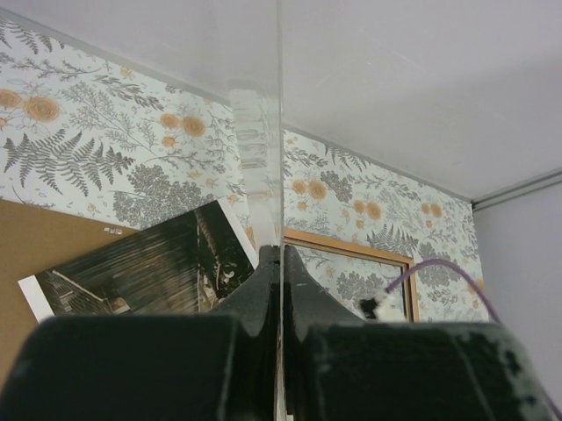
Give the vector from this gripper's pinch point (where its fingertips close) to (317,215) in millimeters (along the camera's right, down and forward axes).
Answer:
(62, -12, 514)

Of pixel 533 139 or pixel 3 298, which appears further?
pixel 533 139

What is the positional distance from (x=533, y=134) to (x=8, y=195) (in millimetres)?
908

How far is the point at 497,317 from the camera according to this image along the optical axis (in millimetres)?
852

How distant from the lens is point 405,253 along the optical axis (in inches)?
29.52

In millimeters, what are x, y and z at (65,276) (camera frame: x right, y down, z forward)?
(-275, 81, 423)

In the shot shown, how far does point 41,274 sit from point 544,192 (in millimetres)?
1033

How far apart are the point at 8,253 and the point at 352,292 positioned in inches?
20.71

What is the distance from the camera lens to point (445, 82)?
1.925 ft

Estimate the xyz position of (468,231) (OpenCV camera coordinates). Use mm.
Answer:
(476, 54, 894)

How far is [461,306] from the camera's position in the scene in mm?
785

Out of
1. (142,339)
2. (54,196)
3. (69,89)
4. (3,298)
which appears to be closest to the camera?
(142,339)

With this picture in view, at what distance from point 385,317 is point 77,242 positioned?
40.4 centimetres

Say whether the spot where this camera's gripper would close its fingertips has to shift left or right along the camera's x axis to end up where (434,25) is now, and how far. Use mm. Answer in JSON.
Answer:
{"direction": "right", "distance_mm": 215}

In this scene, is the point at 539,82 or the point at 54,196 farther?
the point at 539,82

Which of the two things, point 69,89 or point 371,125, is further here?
point 371,125

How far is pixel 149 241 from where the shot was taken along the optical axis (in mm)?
491

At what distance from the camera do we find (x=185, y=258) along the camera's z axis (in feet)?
1.68

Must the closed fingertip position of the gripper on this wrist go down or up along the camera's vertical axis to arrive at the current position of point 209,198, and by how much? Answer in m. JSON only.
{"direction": "up", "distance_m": 0.041}

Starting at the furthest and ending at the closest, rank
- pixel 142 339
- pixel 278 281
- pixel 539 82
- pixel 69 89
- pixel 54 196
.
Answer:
pixel 539 82, pixel 69 89, pixel 54 196, pixel 278 281, pixel 142 339

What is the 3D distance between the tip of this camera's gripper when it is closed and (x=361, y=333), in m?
0.12

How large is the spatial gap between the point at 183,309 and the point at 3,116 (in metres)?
0.35

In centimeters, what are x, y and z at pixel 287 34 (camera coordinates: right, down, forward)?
(0.2, -26.8, 51.7)

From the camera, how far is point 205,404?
0.03m

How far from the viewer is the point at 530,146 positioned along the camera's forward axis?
2.399 ft

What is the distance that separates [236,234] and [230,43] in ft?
0.99

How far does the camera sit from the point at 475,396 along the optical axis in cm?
2.9
